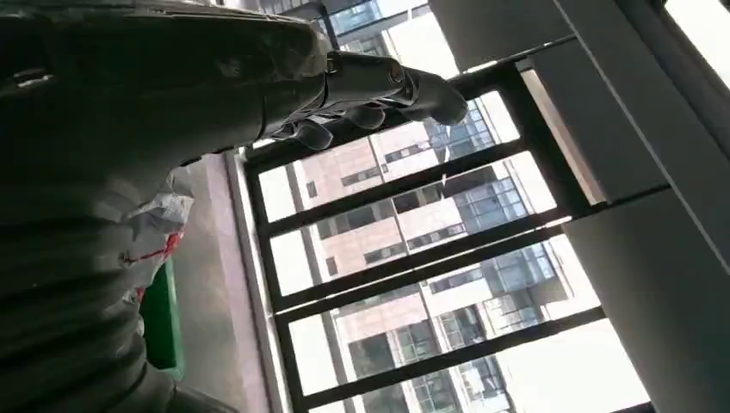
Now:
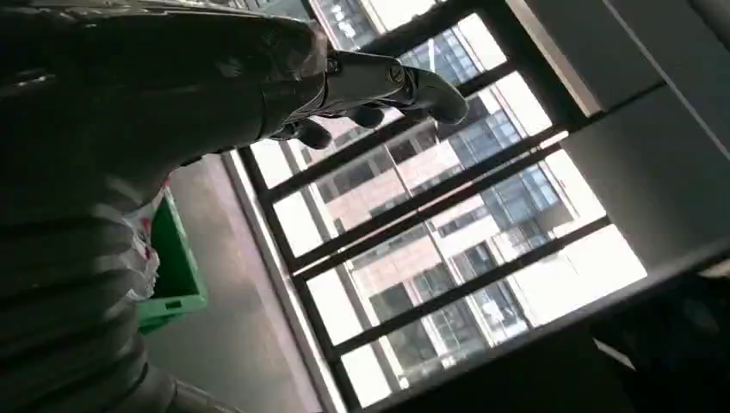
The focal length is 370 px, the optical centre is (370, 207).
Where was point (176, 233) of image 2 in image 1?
[166, 299]
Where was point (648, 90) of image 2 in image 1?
[652, 191]
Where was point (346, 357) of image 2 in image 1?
[314, 409]
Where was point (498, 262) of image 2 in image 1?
[487, 330]
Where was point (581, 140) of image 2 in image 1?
[584, 229]
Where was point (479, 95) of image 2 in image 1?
[491, 164]
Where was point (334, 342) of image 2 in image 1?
[305, 393]
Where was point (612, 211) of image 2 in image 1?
[607, 304]
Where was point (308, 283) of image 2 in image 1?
[290, 325]
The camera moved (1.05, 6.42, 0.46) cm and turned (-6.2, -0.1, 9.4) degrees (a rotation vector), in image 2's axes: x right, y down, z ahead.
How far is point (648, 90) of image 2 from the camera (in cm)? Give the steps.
Match in image 1: (652, 191)
Lens distortion: small
With the camera's turn undone = (652, 191) rotated by (6.2, 0.1, -9.4) degrees = (648, 104)
Shift in y = 104 - 90 = 14 px
Pixels from centre = 104 - 207 = -103 px
Depth = (focal length * move down - pixels from centre * move ahead) / shift = (370 * 6.42 - (-103) * 0.46) / 14 = (2375.4 - (-47.38)) / 14 = 2422.78 / 14 = 173.1 cm
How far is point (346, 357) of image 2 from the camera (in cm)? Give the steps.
Match in image 1: (314, 409)
Lens distortion: small
With the camera's turn undone = (314, 409) rotated by (6.2, 0.1, -9.4) degrees = (346, 366)
Shift in y = 366 - 357 = 9 px, too small to triangulate
Estimated depth ~ 241.5 cm
